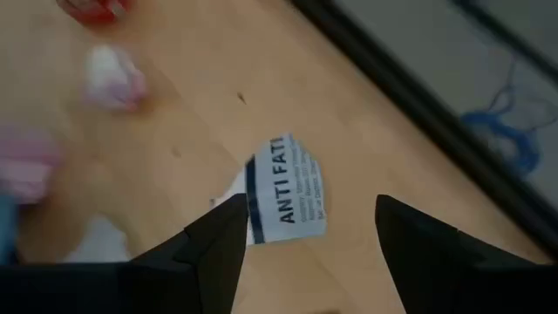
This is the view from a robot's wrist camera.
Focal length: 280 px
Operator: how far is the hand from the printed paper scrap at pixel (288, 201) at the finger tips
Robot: 4.8 in.
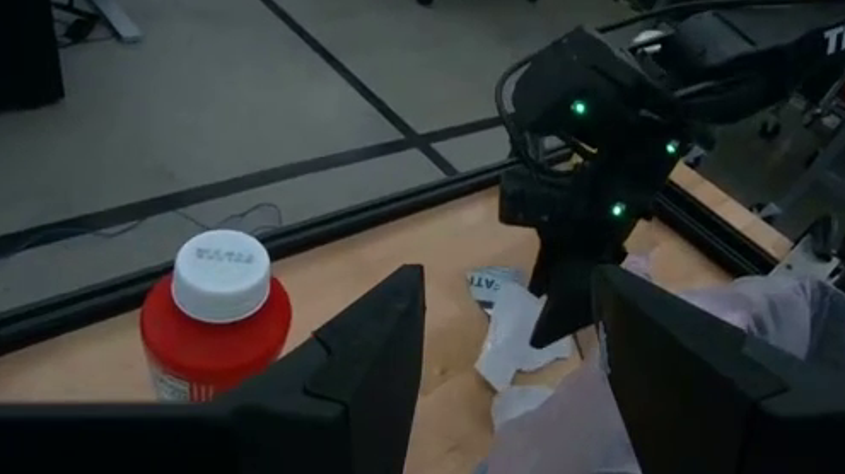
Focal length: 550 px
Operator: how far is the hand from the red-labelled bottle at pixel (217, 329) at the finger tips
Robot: 7.2 in.
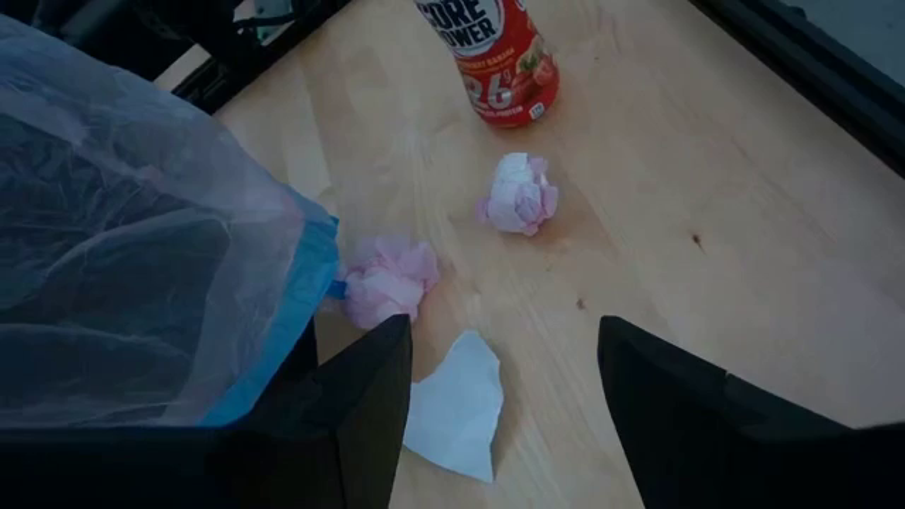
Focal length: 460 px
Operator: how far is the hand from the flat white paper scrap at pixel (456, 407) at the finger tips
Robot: 7.2 in.
